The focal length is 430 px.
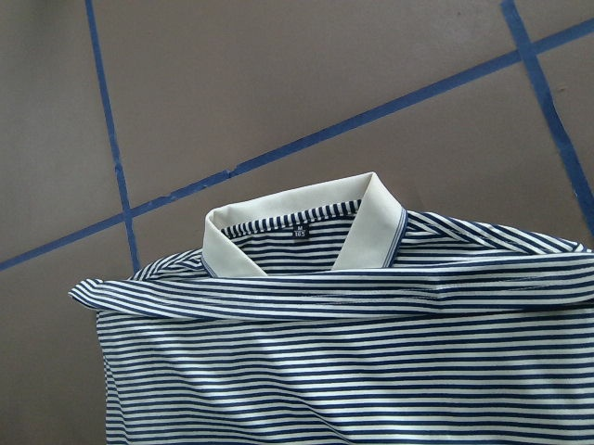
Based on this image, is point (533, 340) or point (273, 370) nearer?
point (533, 340)

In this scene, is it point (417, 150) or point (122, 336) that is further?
point (122, 336)

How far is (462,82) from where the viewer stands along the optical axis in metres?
0.336

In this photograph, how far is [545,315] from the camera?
29.4cm

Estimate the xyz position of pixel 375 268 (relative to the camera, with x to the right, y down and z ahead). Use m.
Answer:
(0.060, 0.037, 0.333)

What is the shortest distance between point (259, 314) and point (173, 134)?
20.5 cm

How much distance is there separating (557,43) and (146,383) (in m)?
0.444

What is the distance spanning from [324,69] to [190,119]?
0.143 metres

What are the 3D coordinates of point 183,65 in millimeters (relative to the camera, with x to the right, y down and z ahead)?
(-118, -161, 442)

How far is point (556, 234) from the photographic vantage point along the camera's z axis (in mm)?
301

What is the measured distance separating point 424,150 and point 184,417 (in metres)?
0.312

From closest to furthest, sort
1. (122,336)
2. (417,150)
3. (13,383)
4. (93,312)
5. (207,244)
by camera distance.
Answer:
(417,150) < (207,244) < (122,336) < (93,312) < (13,383)

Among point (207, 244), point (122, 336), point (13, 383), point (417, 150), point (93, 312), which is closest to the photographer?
point (417, 150)

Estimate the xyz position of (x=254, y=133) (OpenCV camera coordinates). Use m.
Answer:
(-0.041, -0.082, 0.401)

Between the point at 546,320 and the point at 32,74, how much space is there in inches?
23.95

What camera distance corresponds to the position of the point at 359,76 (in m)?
0.370

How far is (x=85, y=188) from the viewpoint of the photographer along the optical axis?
472 mm

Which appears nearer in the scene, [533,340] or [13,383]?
[533,340]

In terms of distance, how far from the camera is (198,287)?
0.384 m

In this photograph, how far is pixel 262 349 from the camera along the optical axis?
0.359 m

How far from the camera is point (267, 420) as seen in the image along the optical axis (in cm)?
35.6

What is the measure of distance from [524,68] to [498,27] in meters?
0.039

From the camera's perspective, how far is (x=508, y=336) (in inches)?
11.88
